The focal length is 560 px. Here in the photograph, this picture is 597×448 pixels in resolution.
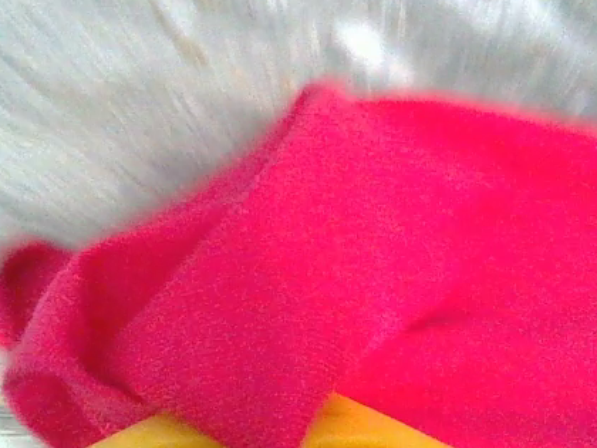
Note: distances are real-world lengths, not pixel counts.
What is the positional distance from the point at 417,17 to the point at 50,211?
0.462 feet

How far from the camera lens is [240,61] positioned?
0.602 feet

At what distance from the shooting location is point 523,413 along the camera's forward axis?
173 mm

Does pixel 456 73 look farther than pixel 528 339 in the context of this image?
Yes

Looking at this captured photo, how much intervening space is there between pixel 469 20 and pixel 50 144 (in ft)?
0.495

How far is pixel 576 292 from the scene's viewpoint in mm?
187

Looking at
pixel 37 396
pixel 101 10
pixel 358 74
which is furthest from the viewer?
pixel 358 74

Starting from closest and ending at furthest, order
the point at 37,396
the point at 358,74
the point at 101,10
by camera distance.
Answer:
the point at 37,396
the point at 101,10
the point at 358,74

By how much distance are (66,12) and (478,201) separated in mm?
144

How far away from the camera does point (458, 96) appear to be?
0.202 metres

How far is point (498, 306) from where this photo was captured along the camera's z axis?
0.591ft

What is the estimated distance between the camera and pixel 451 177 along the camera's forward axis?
0.178 m

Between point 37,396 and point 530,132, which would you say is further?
point 530,132

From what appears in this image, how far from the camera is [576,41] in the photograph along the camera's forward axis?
0.691 feet

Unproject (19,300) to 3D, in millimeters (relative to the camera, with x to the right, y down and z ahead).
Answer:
(-87, 24, 169)

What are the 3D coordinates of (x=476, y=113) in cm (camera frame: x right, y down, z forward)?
(5.9, -3.7, 18.8)

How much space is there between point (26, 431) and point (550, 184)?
0.622ft

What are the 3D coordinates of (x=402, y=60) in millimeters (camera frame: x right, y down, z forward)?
(36, -57, 196)

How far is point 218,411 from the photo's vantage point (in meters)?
0.078

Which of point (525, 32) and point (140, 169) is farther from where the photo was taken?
point (525, 32)

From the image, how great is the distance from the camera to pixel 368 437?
0.073 m

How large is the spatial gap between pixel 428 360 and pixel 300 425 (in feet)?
0.336

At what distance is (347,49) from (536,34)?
73 mm
